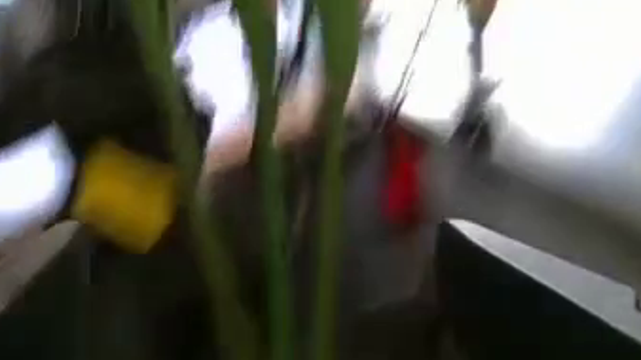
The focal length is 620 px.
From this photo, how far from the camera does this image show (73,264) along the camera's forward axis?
0.290 ft

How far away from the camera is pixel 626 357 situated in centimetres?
7.2

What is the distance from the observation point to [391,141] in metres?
0.796

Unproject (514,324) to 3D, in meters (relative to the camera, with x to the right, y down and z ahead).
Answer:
(0.026, 0.019, 0.090)

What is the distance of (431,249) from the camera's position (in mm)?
692

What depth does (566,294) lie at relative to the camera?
8.2 cm

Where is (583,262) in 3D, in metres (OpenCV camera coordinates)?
(0.247, 0.077, 0.645)

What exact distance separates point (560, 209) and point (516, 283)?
664 millimetres

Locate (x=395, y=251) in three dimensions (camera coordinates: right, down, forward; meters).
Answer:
(0.077, 0.076, 0.697)

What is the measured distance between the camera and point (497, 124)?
2.861ft

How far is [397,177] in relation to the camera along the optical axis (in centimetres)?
77.1

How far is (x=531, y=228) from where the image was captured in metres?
0.698

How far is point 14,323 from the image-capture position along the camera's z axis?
2.73 inches
